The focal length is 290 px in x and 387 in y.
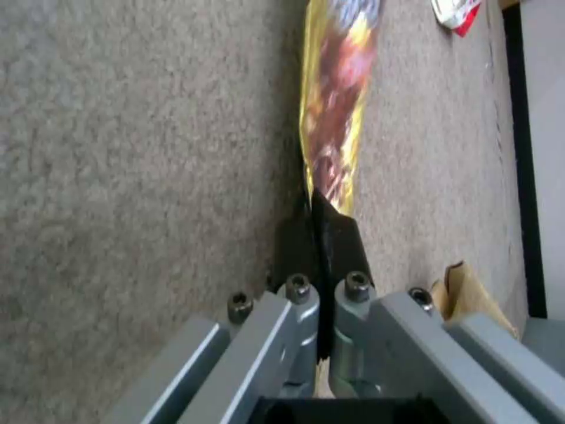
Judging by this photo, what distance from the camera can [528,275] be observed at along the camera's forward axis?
3.281ft

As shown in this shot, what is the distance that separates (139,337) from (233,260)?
0.141ft

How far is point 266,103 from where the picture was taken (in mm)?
149

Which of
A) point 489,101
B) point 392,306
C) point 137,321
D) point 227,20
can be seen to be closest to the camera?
point 392,306

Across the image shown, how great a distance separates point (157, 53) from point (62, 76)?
0.03m

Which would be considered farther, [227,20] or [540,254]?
[540,254]

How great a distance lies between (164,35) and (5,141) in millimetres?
58

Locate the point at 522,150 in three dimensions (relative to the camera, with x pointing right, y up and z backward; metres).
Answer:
(0.841, 0.164, -0.993)

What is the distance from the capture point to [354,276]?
9.8 cm

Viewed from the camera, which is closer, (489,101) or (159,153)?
(159,153)

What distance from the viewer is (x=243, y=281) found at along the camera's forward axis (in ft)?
0.43

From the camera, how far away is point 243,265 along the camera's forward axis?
0.13m

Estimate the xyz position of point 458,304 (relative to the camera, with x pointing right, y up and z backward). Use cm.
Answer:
(14.6, -5.7, -23.6)

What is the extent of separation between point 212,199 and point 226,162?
16 mm

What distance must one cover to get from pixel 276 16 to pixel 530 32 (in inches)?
48.62

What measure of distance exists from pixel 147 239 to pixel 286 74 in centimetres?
10.2

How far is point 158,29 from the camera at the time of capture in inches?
4.35

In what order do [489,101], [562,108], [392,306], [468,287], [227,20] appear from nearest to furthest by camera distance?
1. [392,306]
2. [227,20]
3. [468,287]
4. [489,101]
5. [562,108]

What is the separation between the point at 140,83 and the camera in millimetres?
103

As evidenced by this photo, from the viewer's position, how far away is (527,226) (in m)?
1.00

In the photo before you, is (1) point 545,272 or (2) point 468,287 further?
(1) point 545,272

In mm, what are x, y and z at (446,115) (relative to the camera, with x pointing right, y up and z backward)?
(217, 96, -374)

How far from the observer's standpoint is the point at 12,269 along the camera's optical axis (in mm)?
77
